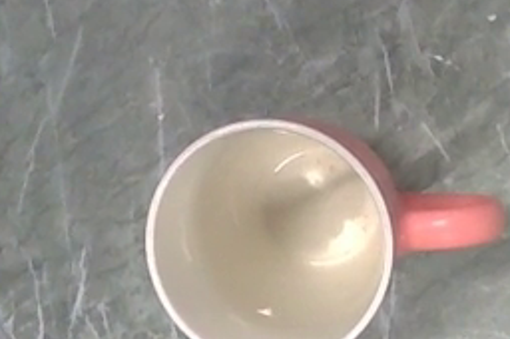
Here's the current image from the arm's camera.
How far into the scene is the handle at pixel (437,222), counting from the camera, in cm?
Close to 25.3 cm.
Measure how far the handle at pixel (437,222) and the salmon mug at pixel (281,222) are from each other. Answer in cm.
I'd say 11.7 cm.
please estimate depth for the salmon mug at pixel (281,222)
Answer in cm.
35.5 cm, roughly.
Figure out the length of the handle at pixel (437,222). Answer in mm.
35 mm end to end.
